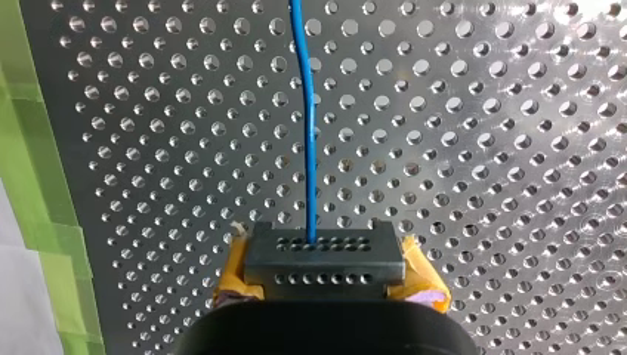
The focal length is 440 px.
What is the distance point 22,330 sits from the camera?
0.389m

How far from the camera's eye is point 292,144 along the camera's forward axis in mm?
275

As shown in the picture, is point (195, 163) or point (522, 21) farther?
point (195, 163)

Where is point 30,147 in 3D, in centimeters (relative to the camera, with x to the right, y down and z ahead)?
(-19.3, -2.9, 30.2)

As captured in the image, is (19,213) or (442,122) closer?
(442,122)

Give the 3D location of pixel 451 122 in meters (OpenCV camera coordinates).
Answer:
(0.078, -0.039, 0.255)

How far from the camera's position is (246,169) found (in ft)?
0.942

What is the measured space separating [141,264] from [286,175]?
140 mm

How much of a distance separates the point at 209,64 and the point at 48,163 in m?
0.140

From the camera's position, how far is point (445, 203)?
11.01 inches

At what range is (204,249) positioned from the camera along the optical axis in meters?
0.320

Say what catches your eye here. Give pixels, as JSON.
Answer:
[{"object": "blue cable", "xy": [311, 141]}]

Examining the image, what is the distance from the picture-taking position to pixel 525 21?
8.98 inches

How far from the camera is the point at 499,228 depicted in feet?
0.922

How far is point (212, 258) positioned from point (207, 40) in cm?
15.1

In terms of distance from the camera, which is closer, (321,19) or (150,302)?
(321,19)

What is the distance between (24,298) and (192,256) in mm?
163

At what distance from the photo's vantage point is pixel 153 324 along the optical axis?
360mm
